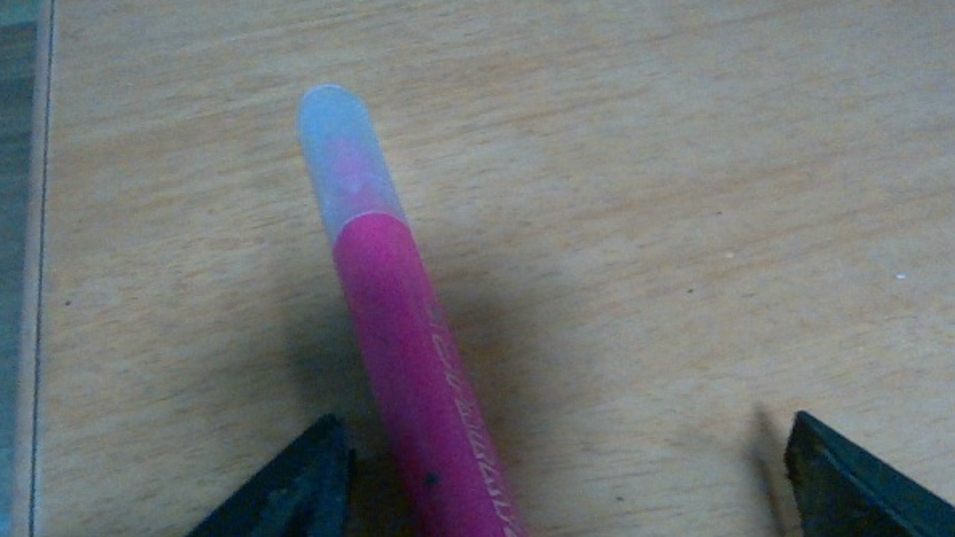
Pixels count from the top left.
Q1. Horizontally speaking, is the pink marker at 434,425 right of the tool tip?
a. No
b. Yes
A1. a

